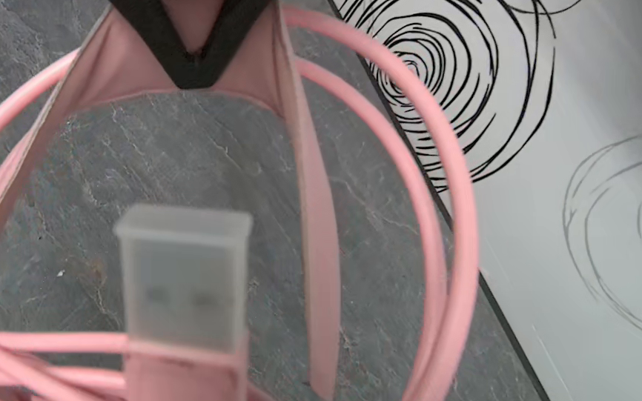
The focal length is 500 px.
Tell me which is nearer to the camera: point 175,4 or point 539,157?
point 175,4

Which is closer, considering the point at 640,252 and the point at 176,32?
the point at 176,32

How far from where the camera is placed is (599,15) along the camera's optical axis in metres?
0.580

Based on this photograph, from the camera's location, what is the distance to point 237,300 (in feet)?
0.207

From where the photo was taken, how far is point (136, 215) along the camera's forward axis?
0.195 ft

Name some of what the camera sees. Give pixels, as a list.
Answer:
- pink USB plug [186,300]
- thin pink cable [28,368]
- flat inner headband [307,191]

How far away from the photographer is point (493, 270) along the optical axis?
0.701 metres

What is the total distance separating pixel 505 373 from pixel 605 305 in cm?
12.2

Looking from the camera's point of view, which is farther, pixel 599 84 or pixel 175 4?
pixel 599 84

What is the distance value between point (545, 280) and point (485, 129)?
17.4 centimetres

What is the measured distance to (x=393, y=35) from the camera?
70.8cm

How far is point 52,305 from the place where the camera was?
0.333 meters

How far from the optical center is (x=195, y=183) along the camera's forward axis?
451 millimetres

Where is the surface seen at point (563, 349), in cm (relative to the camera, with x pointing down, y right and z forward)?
(15.3, 25.7, 67.4)

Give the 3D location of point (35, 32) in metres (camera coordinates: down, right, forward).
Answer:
(-0.142, -0.256, 0.392)

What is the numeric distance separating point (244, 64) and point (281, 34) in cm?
2.1

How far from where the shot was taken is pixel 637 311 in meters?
0.622

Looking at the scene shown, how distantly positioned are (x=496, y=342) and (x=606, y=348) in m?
0.105
